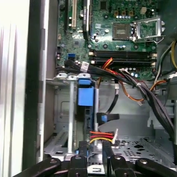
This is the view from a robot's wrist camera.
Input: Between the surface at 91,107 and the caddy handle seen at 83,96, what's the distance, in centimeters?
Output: 2.1cm.
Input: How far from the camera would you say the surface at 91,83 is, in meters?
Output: 0.225m.
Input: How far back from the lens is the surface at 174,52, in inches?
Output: 14.6in.
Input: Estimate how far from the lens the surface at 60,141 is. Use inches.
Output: 10.9in.
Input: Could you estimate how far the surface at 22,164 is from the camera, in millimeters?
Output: 196mm.
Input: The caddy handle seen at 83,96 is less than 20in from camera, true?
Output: Yes.
